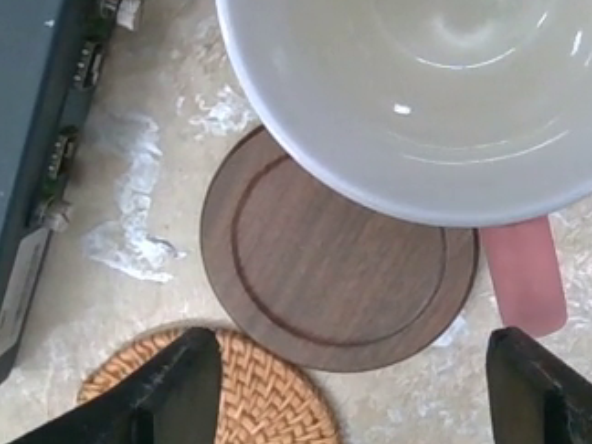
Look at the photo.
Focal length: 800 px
Along the viewing direction, how far away is pixel (119, 13)?
Answer:
Around 229 millimeters.
What distance is pixel (322, 326) from the camera at?
Answer:
Around 266 millimeters.
I'd like the distance from the camera to pixel (271, 196).
Answer:
Around 255 millimeters.
When you look at this photo, can you tell me which of the two, pixel (141, 344) or pixel (591, 227), is positioned farther away from the camera that took it?
Answer:
Pixel (141, 344).
For the log: distance between pixel (203, 116) and pixel (119, 13)?
Answer:
Around 42 millimeters.
How far is pixel (271, 196) away from pixel (97, 287)?
Answer:
Around 74 millimeters.
I want to know how far pixel (97, 287) is from the camera.
Answer:
Around 283 millimeters.
How far away from the viewer does pixel (203, 116) sit?
Answer:
Around 257 millimeters.
